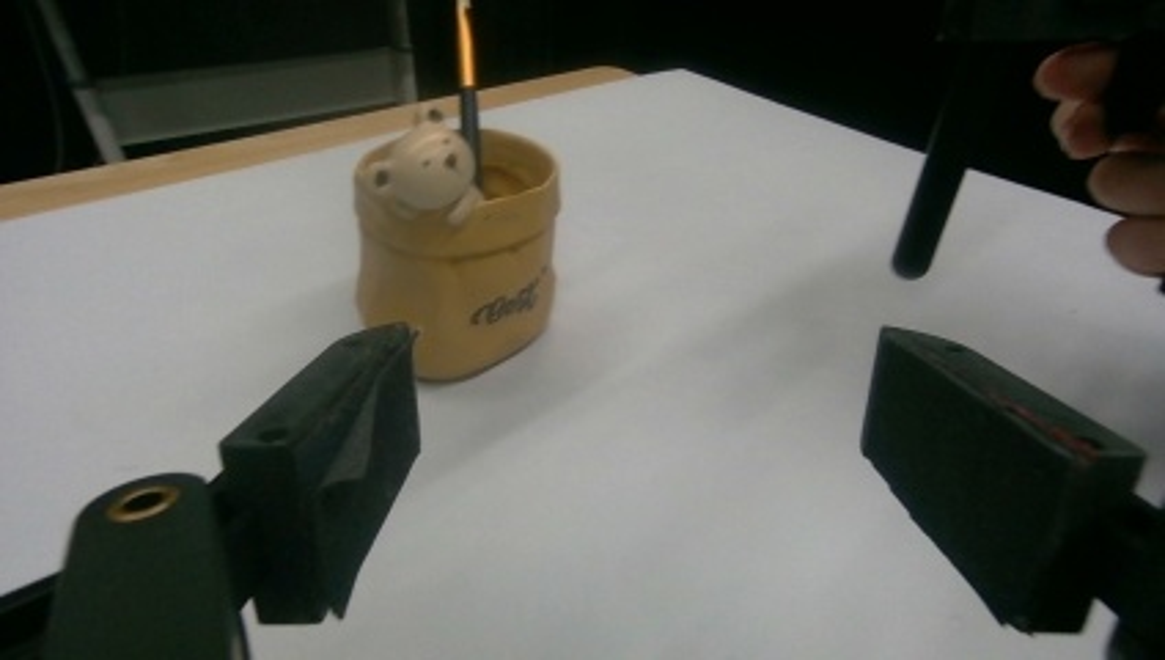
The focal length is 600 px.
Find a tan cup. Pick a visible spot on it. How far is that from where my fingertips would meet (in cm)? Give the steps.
Where the fingertips would meet: pixel (634, 370), depth ~ 11.4 cm
Tan cup: pixel (460, 281), depth ~ 21.5 cm
Forward = object depth - fingertip depth = 21.5 - 11.4 = 10.1 cm
Right of the fingertips ~ -5.4 cm
Down from the fingertips ~ -2.5 cm
Straight-line distance = sqrt(forward**2 + right**2 + down**2) = sqrt(10.1**2 + (-5.4)**2 + (-2.5)**2) = 11.7 cm
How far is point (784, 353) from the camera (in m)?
0.280
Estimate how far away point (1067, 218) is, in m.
0.426
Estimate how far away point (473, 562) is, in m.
0.186
